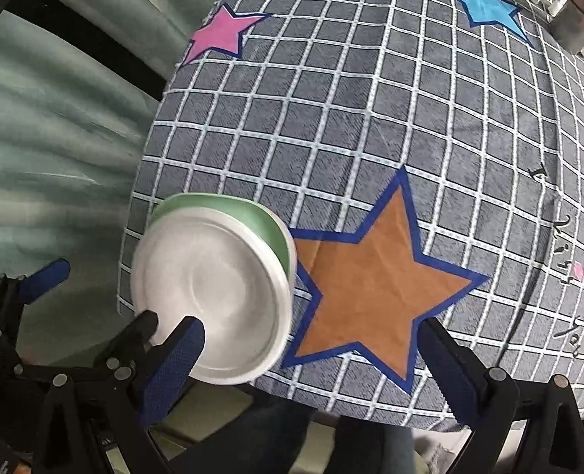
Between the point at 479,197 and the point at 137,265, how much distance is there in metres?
0.34

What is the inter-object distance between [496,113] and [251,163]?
29.0 cm

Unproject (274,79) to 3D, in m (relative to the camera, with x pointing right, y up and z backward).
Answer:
(-0.022, 0.179, -0.255)

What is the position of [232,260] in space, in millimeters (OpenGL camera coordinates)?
(-51, -20, -217)

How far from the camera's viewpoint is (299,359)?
24.6 cm

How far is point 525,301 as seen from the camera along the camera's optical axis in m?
0.20

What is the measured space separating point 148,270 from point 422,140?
0.962ft

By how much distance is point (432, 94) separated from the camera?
21.9cm

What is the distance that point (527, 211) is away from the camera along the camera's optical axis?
7.74 inches

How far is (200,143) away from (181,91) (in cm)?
9.4

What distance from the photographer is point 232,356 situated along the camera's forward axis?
0.672 feet

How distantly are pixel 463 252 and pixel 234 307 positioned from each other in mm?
228

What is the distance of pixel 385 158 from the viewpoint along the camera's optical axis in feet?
0.76

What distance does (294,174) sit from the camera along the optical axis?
0.25 metres

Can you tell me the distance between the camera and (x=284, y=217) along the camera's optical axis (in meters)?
0.25

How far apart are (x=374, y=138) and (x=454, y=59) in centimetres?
16.6

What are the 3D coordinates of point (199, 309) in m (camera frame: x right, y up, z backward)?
(-0.093, -0.072, -0.239)

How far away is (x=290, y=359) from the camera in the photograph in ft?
0.81
